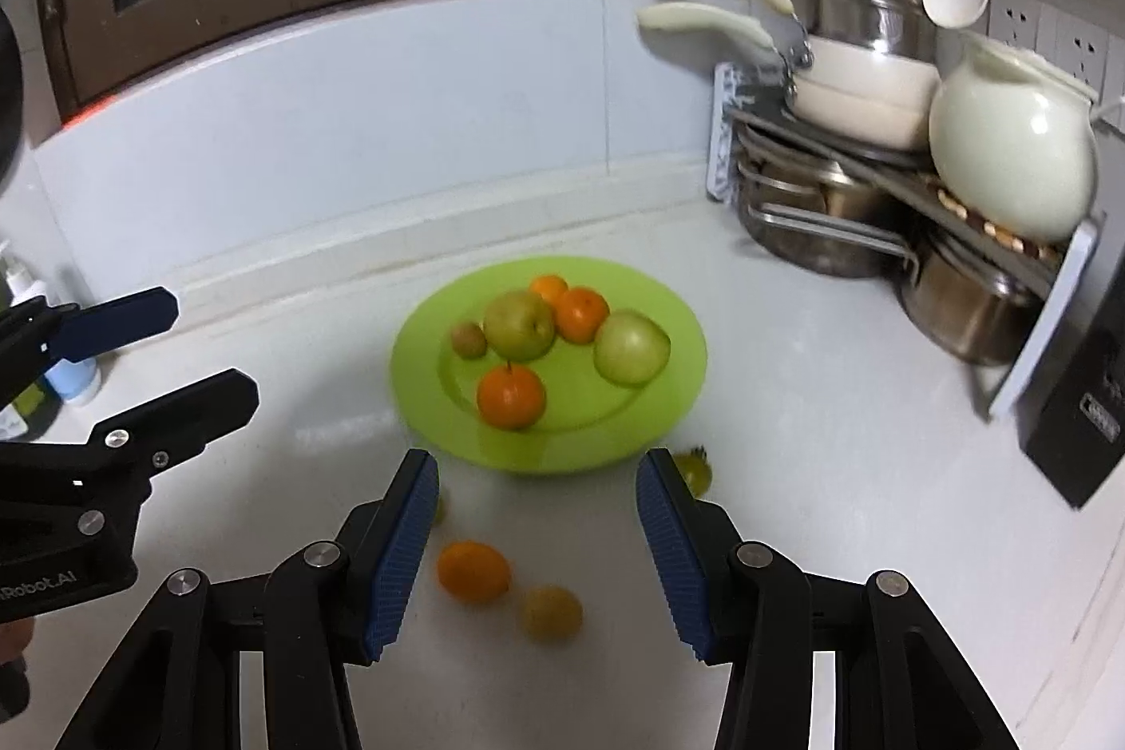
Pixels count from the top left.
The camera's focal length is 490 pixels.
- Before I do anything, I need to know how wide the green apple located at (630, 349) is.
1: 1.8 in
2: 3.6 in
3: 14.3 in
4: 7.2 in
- 1: 1.8 in
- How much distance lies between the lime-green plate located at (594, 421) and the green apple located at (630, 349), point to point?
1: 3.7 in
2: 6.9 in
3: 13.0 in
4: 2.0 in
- 4: 2.0 in
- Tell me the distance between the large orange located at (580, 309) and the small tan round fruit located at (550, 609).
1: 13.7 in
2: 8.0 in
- 2: 8.0 in
